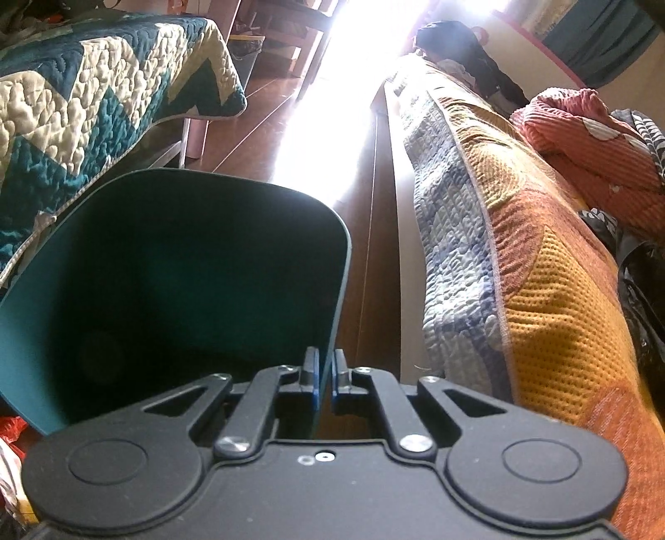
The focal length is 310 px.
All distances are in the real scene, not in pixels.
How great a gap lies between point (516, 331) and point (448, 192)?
228 mm

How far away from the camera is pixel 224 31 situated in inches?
17.32

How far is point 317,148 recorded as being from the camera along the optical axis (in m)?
0.941

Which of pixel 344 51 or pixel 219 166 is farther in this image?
pixel 344 51

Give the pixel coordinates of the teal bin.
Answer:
(175, 291)

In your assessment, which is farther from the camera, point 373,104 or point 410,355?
point 373,104

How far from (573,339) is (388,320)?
44.5 cm

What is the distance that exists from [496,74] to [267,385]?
4.780 feet

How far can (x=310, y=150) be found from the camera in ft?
3.000

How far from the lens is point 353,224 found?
75.1 centimetres

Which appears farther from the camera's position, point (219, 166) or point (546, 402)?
point (219, 166)

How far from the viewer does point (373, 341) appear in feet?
1.797

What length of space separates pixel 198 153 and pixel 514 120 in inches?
31.99

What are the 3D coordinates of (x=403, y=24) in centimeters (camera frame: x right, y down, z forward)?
(38.6, -130.1, 110.8)

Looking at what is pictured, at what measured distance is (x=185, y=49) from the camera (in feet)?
1.164

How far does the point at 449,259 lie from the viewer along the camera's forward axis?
30.6 centimetres

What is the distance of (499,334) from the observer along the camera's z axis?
7.78 inches

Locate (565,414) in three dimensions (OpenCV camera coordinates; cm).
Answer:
(13.9, 7.6, 12.9)
